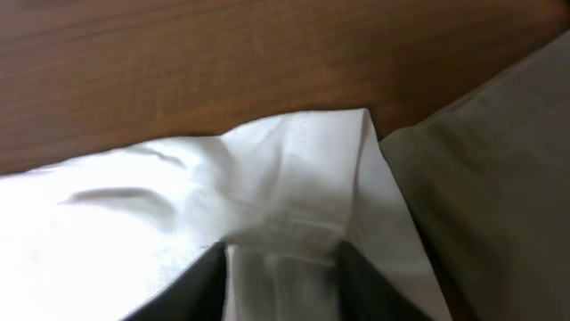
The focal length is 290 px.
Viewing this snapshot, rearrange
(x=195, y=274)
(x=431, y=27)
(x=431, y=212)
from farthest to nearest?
(x=431, y=27) → (x=431, y=212) → (x=195, y=274)

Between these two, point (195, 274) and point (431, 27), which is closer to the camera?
point (195, 274)

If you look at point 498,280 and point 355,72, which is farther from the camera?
point 355,72

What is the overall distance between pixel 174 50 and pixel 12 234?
0.115 meters

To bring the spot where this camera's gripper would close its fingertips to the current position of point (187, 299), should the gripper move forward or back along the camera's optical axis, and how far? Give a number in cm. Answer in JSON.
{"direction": "back", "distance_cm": 3.5}

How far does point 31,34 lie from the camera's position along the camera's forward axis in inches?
7.28

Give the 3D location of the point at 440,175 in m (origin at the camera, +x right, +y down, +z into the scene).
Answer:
(0.053, 0.005, 0.097)

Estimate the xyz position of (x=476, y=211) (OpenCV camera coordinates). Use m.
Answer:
(0.061, 0.017, 0.090)

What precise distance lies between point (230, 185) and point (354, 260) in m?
0.055

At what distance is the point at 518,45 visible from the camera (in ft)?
0.362

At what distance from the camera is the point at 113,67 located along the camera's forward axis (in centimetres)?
15.7

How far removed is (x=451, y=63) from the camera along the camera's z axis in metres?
0.114

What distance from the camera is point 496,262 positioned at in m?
0.085

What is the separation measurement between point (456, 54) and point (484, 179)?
0.176ft

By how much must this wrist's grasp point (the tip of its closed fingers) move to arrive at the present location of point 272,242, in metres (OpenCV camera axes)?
(-0.003, -0.005, 0.007)

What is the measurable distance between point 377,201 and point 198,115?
8.7cm

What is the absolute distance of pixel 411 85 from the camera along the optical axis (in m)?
0.115

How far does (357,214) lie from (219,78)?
0.089 metres

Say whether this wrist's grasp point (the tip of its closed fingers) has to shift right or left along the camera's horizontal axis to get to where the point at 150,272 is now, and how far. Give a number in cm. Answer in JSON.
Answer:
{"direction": "left", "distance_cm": 5.0}

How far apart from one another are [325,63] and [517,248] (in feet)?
0.312

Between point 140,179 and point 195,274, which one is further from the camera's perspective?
point 140,179

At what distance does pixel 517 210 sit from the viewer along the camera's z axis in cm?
8.7

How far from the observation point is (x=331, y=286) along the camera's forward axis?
0.307 feet

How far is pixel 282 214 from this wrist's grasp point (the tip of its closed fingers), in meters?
0.017

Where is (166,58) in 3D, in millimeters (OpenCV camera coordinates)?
(-61, -53, 150)

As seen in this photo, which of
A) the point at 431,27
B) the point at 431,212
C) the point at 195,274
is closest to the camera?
the point at 195,274

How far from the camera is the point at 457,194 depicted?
93 millimetres
